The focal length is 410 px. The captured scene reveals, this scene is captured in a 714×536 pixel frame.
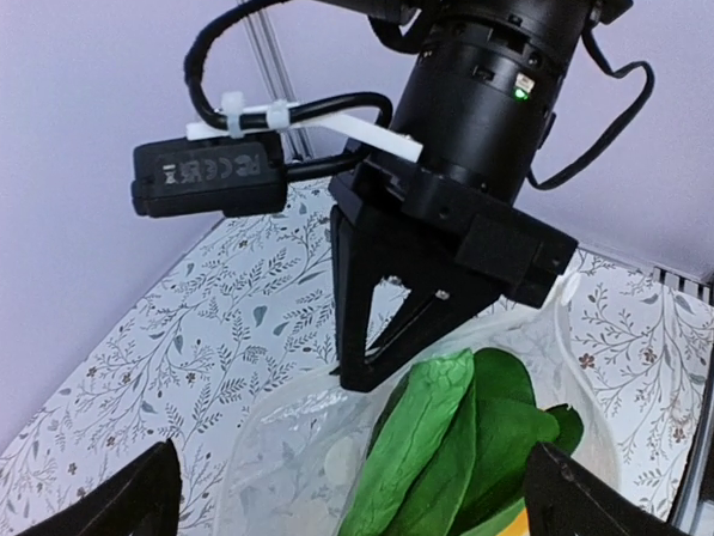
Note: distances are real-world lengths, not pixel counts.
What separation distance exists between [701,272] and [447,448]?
0.496m

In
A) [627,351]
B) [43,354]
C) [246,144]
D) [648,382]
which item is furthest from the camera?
[43,354]

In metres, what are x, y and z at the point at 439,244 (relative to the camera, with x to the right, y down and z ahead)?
(0.028, -0.008, 0.137)

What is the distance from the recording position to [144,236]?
0.559 m

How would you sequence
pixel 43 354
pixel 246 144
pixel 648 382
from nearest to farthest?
pixel 246 144 → pixel 648 382 → pixel 43 354

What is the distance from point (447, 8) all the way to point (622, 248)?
493 mm

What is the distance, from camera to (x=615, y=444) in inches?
12.08

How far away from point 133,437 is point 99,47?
19.39 inches

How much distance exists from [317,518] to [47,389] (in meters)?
0.461

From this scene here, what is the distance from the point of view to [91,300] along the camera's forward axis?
511mm

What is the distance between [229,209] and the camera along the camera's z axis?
12.7 centimetres

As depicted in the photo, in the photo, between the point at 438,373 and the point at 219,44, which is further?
the point at 219,44

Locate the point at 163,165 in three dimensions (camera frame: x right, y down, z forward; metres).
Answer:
(-0.060, -0.032, 0.115)

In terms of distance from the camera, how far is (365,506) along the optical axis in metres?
0.199

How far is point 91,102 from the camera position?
0.422 metres

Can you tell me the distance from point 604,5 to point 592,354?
0.352 metres

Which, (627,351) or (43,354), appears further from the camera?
(43,354)

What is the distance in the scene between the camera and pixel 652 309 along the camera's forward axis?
385 millimetres

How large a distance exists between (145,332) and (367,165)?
49.6 cm

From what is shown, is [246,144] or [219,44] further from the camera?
[219,44]

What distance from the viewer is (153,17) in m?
0.442

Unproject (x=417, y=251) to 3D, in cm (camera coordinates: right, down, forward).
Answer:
(2.1, -0.5, 13.8)

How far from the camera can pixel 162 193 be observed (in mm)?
116
